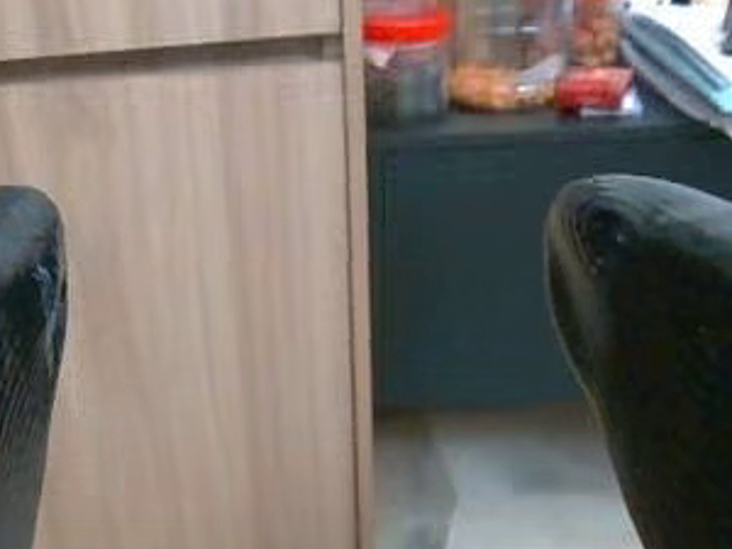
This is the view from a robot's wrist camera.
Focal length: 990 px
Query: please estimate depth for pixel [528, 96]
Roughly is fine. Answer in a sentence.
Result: From the lens, pixel [528, 96] is about 1.08 metres away.
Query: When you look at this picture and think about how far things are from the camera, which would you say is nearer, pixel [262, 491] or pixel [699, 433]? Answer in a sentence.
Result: Between pixel [262, 491] and pixel [699, 433], the lens is nearest to pixel [699, 433].
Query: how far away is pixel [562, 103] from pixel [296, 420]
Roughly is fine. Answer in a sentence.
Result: From pixel [296, 420] to pixel [562, 103] it is 0.43 metres.
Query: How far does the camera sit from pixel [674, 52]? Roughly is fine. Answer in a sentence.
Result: The estimated depth of pixel [674, 52] from the camera is 1.08 metres.
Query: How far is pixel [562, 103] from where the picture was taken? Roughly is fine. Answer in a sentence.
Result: The distance between the camera and pixel [562, 103] comes out to 1.08 metres.
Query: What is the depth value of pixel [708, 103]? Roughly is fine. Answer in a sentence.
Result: The camera is separated from pixel [708, 103] by 1.01 metres.
